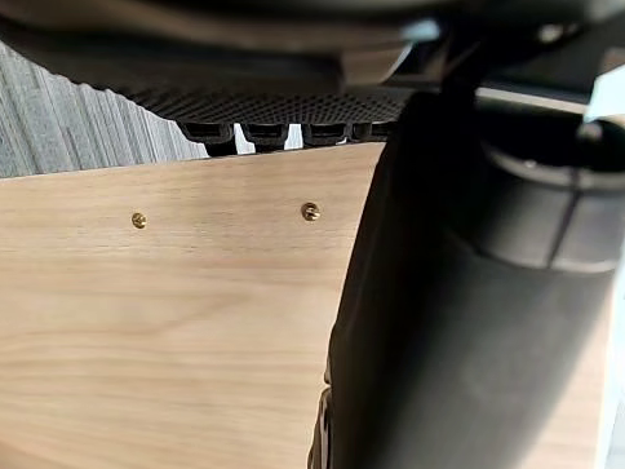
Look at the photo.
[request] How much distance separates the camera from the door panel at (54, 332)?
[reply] Approximately 9.9 inches
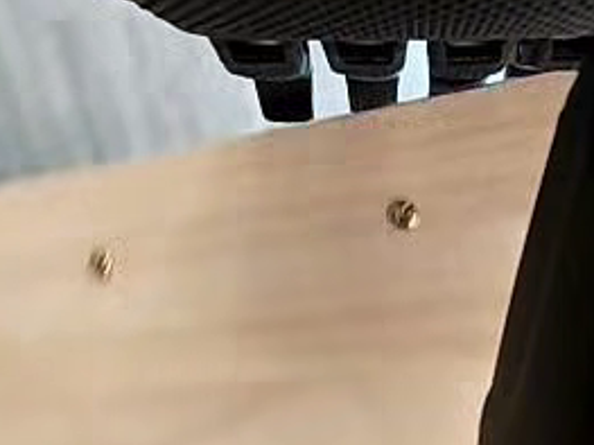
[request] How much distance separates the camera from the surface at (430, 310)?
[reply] Approximately 7.0 inches
